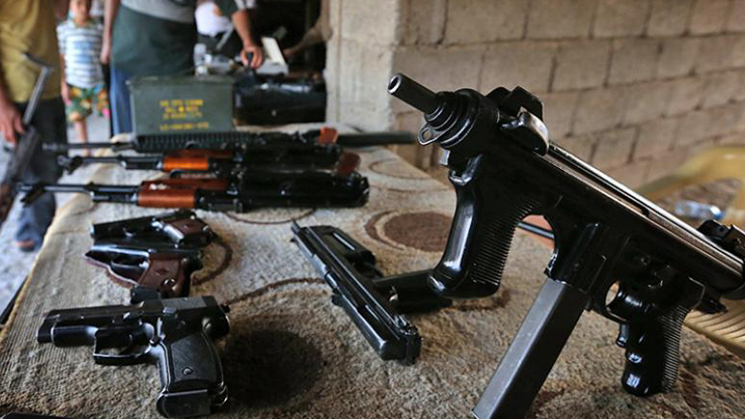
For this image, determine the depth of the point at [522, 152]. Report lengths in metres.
0.653
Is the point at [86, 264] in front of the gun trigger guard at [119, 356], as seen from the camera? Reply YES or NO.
NO
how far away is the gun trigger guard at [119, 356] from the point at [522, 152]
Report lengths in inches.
18.4
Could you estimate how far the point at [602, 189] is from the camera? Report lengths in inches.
26.7
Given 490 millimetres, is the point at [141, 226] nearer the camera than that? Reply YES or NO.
NO
